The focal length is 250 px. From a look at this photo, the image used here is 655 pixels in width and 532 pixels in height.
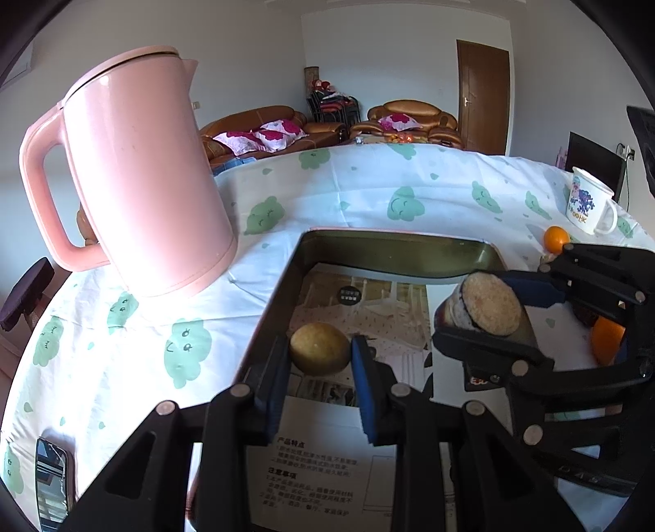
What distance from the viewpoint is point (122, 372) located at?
0.486ft

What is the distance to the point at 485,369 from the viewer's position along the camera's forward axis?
0.08m

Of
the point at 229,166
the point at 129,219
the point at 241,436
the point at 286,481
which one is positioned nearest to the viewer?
the point at 241,436

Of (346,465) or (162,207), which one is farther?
(162,207)

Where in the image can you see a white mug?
(590, 201)

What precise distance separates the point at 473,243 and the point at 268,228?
0.704 ft

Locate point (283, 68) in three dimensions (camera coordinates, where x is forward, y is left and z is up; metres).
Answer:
(2.803, 0.566, 3.273)

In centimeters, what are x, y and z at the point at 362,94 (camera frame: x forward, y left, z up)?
(326.8, -70.1, 307.5)

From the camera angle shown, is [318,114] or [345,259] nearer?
[345,259]

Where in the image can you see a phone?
(51, 479)

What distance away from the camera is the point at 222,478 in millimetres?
41

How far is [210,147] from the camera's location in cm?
194.6

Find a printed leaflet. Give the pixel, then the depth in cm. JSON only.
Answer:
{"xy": [369, 312], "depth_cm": 17.8}

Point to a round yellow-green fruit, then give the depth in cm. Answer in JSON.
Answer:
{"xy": [319, 349], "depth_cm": 10.5}

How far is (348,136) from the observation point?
307.9cm

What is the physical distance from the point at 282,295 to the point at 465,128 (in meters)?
4.42

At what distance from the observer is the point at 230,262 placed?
0.24 metres

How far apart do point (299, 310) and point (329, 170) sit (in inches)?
8.29

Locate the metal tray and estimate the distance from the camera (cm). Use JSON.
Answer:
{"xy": [393, 246], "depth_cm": 18.2}

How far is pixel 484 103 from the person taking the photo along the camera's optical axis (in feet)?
8.36

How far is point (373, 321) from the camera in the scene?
17.2 centimetres

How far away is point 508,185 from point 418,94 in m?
4.00
